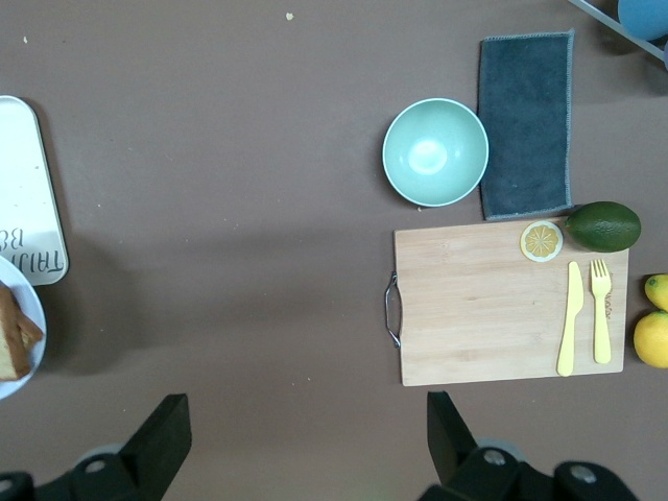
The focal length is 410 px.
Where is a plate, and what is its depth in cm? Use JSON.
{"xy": [13, 277], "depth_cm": 51.9}
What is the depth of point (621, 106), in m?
0.544
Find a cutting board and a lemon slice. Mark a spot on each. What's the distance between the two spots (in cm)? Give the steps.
Cutting board: pixel (483, 308), depth ≈ 58.6 cm
Lemon slice: pixel (541, 242), depth ≈ 56.5 cm
Offset across the image ≈ 12.0 cm
Depth offset = 58.6 − 56.5 = 2.1 cm
Distance = √(offset across the image² + depth offset²) = √(12.0² + 2.1²) = 12.2 cm
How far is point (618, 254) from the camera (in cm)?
57.0
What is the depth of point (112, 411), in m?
0.631
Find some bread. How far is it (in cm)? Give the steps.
Location: (19, 367)
Edges: (15, 302), (15, 380)
Size in pixels = 380 − 302 = 78 px
True size ≈ 10.0 cm
Depth = focal length × true size ÷ size in pixels = 410 × 10.0 ÷ 78 = 52.6 cm
